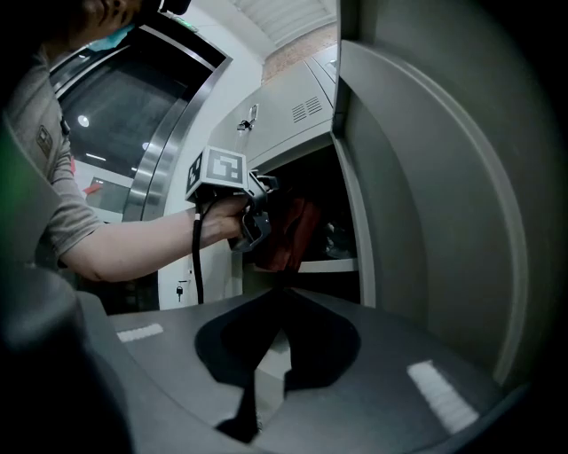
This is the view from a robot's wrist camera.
Q: Point (287, 222) is how far from the camera?
A: Roughly 26.5 cm.
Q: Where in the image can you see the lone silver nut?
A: This image doesn't seem to have a lone silver nut in it.
Q: Is there a shelf in view? Return a boolean.
A: True
